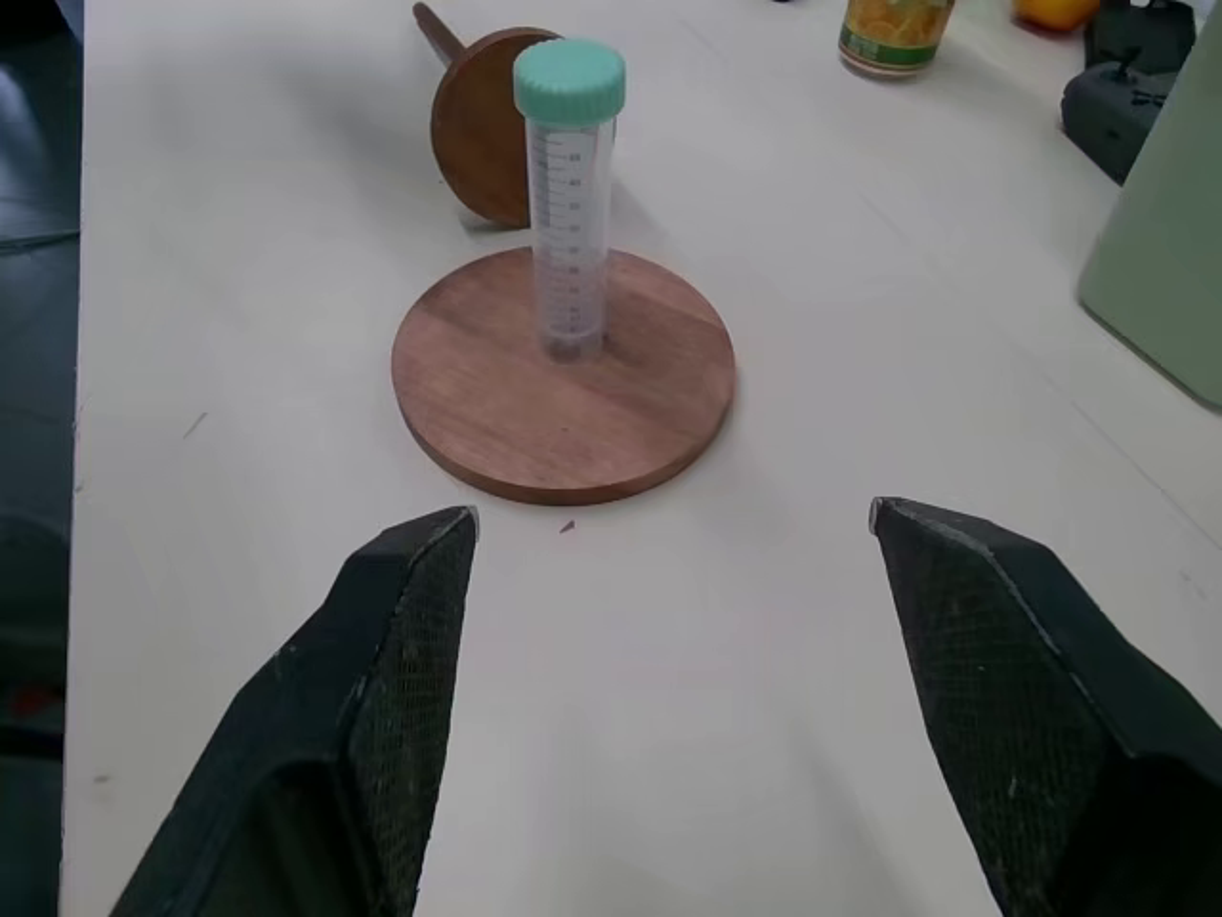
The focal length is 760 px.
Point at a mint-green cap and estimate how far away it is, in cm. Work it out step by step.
Position in the image: (569, 81)
Endpoints: (514, 83), (625, 83)
Size in the image = 625 - 514 = 111 px
Actual size ≈ 3.3 cm
Depth = focal length × actual size / size in the image = 760 × 3.3 / 111 = 22.6 cm
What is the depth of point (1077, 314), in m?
0.359
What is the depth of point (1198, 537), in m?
0.283
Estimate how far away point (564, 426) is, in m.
0.286
